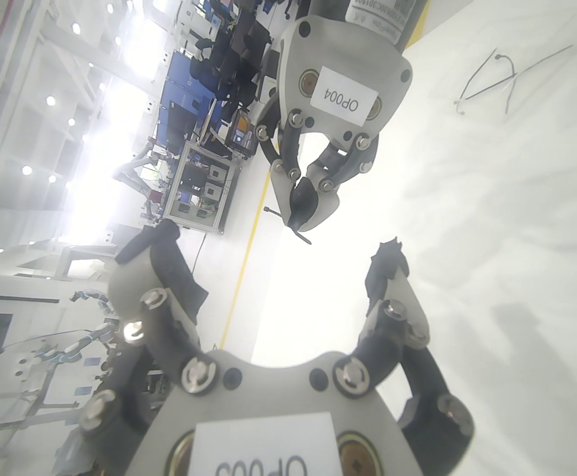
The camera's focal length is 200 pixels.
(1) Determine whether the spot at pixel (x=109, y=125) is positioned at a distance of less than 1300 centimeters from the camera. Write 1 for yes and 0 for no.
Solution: 1
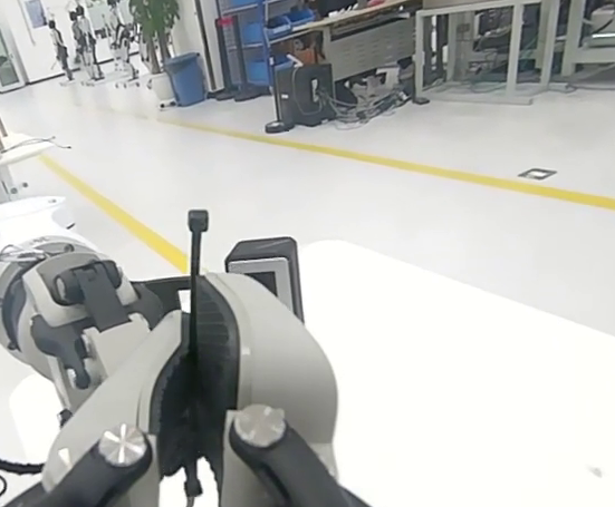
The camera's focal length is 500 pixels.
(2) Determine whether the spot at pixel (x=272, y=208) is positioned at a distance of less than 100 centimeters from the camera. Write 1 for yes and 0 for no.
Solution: 0
